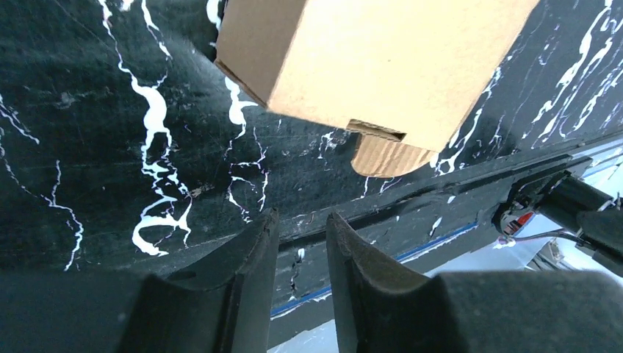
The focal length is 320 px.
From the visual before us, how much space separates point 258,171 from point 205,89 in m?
0.052

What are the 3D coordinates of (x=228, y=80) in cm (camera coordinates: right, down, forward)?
(-3.1, -4.0, 12.9)

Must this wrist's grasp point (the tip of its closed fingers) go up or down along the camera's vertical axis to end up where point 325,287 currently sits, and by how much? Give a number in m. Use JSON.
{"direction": "down", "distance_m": 0.078}

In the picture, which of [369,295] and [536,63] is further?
[536,63]

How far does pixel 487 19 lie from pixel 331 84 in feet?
0.208

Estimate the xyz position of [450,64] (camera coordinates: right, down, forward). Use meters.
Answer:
(0.051, -0.040, 0.110)

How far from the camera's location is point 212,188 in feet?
0.510

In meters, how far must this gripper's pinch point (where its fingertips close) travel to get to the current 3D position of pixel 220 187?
0.043

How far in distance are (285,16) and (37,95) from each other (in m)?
0.084

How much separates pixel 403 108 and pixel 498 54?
48mm

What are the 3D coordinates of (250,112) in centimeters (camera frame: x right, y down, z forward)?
(-2.5, -3.0, 14.2)

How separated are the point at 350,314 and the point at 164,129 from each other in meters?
0.102

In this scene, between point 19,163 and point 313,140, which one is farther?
point 313,140

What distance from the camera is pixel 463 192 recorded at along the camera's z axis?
32.0 cm

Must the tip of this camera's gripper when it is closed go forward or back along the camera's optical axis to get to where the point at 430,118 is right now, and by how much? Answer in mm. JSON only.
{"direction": "back", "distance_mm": 27}

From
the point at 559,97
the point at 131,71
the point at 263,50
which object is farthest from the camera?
the point at 559,97

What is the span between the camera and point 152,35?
107mm

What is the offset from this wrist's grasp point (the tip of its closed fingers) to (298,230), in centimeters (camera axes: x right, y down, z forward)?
(-0.2, 1.7, 6.5)

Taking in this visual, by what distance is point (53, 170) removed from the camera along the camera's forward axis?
0.377 feet

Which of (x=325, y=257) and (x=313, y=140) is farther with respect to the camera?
(x=325, y=257)

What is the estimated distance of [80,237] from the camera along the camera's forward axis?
5.30 inches

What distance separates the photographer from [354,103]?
0.323ft

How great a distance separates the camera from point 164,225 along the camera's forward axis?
154 mm

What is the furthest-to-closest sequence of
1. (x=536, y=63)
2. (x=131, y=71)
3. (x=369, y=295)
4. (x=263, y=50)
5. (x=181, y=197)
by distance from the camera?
(x=536, y=63), (x=181, y=197), (x=131, y=71), (x=263, y=50), (x=369, y=295)

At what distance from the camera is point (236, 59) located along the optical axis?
10.2 cm

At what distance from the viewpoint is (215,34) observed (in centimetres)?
11.7

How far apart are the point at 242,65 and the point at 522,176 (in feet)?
1.311
